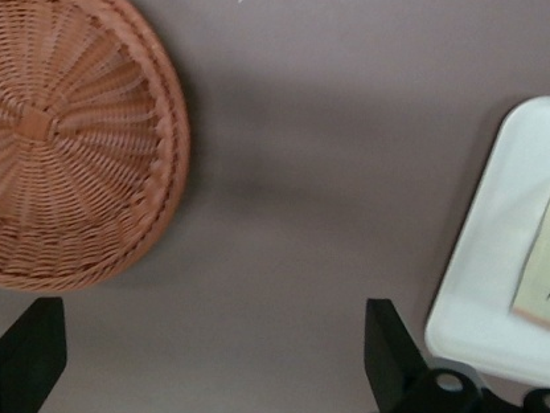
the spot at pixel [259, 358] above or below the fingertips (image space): below
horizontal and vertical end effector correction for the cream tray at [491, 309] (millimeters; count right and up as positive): [235, -157]
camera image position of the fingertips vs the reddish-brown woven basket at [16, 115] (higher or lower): lower
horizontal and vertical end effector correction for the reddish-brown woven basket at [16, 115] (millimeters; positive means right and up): [-204, 26]
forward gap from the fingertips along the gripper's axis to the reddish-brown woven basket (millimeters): 308
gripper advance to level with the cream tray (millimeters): 297
